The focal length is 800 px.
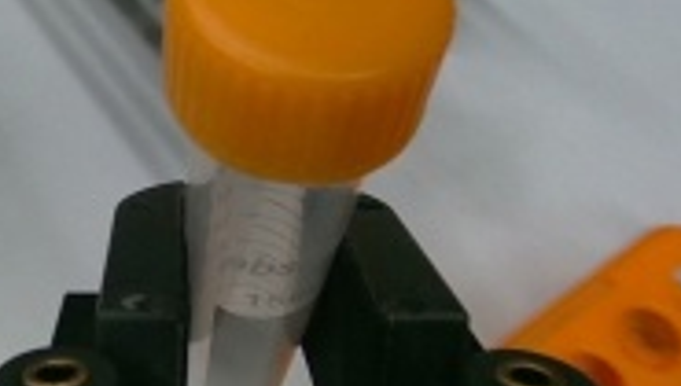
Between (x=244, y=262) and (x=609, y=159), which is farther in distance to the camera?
(x=609, y=159)

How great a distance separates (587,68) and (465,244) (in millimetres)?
98

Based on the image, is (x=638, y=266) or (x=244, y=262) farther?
(x=638, y=266)

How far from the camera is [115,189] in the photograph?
289 mm

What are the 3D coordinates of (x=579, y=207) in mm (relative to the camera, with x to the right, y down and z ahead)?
(83, 5, 312)

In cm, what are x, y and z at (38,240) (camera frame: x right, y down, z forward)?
(-10.8, 1.7, 27.4)

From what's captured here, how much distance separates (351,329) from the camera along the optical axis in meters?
0.085

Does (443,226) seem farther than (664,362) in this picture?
Yes

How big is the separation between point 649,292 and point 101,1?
23.3cm

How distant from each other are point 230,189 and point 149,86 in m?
0.259

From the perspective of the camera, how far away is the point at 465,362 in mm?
78

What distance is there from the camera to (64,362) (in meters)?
0.069

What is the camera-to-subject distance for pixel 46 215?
0.918 feet

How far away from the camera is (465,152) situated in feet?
1.043

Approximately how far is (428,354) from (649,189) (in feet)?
0.864

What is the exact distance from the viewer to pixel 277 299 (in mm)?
84

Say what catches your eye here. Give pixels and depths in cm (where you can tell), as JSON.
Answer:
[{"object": "clear tube", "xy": [263, 299]}, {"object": "orange cap", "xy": [307, 27], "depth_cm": 5.3}]

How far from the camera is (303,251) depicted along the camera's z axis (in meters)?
0.077
